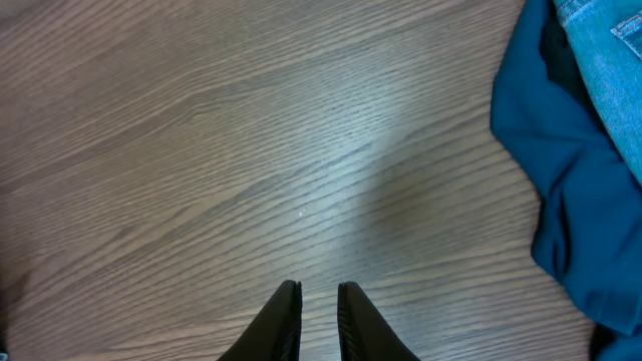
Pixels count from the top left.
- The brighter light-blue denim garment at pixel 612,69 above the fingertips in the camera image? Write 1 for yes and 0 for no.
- 1.
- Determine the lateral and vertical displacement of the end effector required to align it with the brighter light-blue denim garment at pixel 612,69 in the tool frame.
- Go 0.209 meters to the right and 0.047 meters up.
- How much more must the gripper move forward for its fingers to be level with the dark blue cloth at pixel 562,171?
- Estimated 0.161 meters.
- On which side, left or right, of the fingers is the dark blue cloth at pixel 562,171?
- The answer is right.
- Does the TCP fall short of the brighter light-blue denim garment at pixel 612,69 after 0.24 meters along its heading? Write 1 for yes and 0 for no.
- 0
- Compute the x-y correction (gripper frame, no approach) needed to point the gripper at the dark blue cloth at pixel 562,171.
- The alignment correction needed for the dark blue cloth at pixel 562,171 in the gripper's frame is 0.189 meters to the right and 0.028 meters down.
